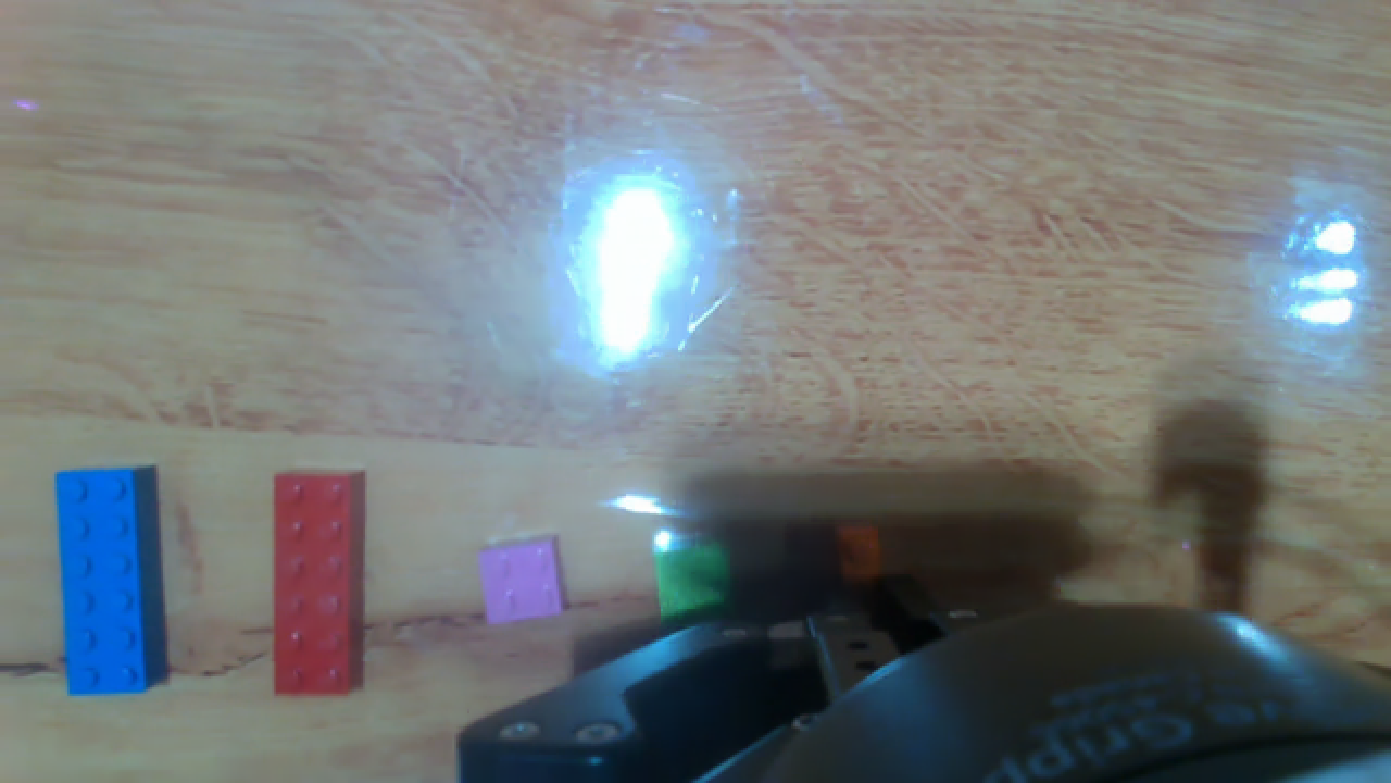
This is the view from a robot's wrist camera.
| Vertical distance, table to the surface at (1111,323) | 0 millimeters. |
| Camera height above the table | 222 millimeters. |
